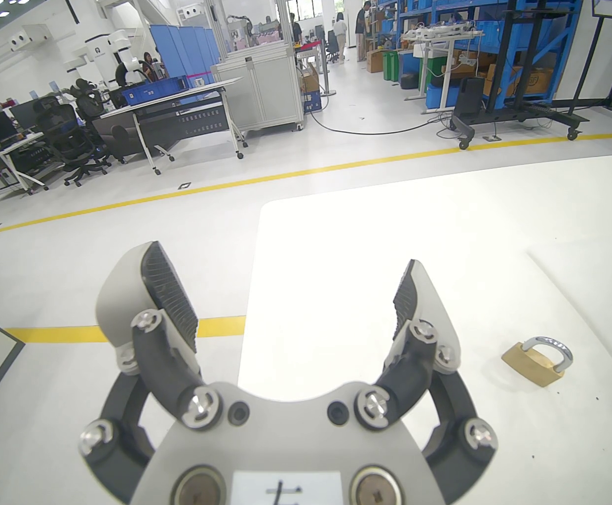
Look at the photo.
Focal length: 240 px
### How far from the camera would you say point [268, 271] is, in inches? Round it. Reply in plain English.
Point [268, 271] is at a depth of 15 in.

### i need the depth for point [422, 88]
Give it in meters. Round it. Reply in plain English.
Point [422, 88] lies at roughly 3.50 m from the camera.

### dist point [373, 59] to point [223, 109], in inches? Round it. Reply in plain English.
Between point [373, 59] and point [223, 109], the distance is 204 in.

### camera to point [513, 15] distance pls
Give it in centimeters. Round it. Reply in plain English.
Seen from the camera, point [513, 15] lies at a depth of 156 cm.

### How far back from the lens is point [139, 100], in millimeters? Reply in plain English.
Point [139, 100] lies at roughly 2321 mm from the camera.

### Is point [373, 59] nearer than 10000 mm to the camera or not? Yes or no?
yes

